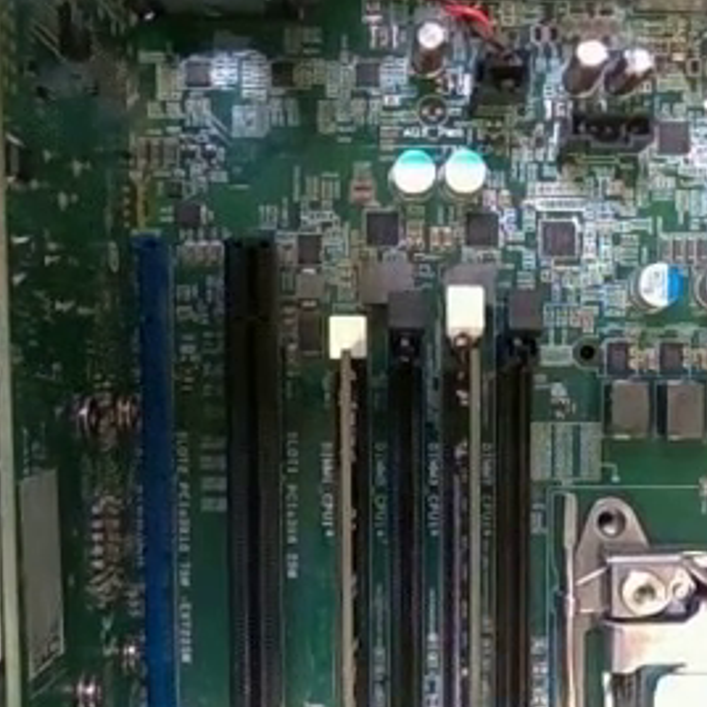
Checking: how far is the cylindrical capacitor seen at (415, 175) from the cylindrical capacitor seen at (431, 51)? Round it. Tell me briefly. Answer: Best guess: 2 centimetres.
